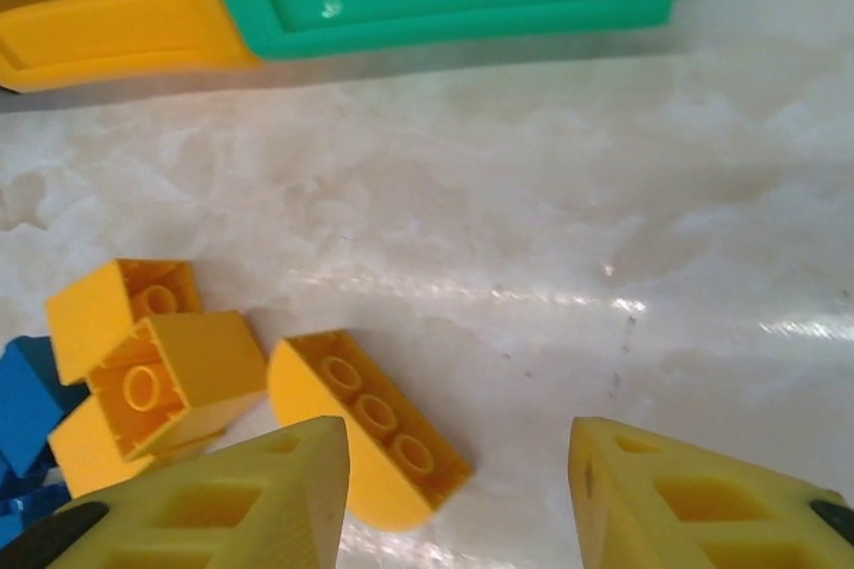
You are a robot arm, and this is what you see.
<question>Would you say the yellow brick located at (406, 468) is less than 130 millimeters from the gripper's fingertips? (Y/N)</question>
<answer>Y</answer>
